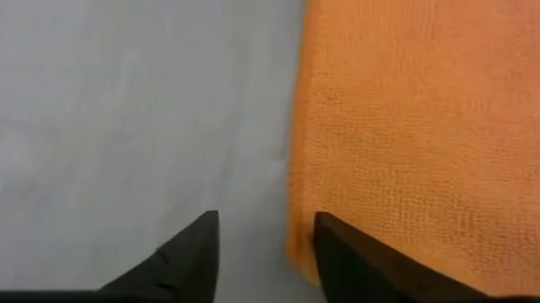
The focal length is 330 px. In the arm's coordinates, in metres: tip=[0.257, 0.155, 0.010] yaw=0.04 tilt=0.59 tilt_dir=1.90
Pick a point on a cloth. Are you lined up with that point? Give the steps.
Cloth: at (426, 134)
Going straight down, the gripper lands at: (274, 223)
Gap right in the picture ~ 0.056 m
Gap up in the picture ~ 0.032 m
Picture right, in the arm's axes = (cos(yaw), sin(yaw)) = (cos(0.04), sin(0.04)) = (0.999, 0.040)
Picture up, in the arm's axes = (-sin(yaw), cos(yaw)) = (-0.040, 0.999)
Move = gap right * picture right + gap up * picture up = 0.056 * (0.999, 0.040) + 0.032 * (-0.040, 0.999) = (0.055, 0.034) m
Target = tip + move = (0.257, 0.155) + (0.055, 0.034) = (0.312, 0.189) m
Distance to move = sqrt(0.055**2 + 0.034**2) = 0.065 m
Lined up (within 0.02 m)? 0.065 >= 0.02, so no
